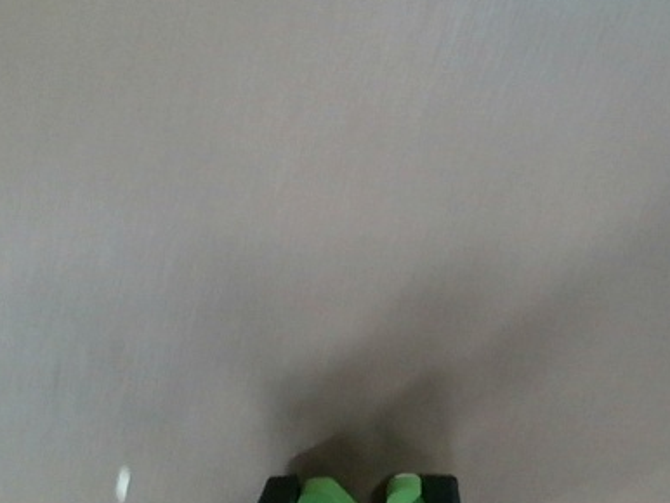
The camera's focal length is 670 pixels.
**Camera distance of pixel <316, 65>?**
Pixel <316, 65> sits about 14.9 cm away.

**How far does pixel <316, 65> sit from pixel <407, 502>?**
approx 9.8 cm

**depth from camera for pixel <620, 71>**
About 14.1 cm from the camera.

